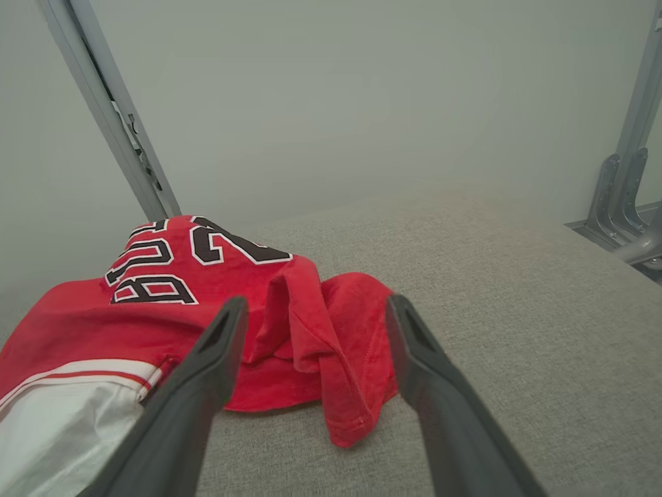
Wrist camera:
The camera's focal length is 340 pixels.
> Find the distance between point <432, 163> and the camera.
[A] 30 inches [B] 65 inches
A
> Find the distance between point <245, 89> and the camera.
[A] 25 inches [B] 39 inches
A
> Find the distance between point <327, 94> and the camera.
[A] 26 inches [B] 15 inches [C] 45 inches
A
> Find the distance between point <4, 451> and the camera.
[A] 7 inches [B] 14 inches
A
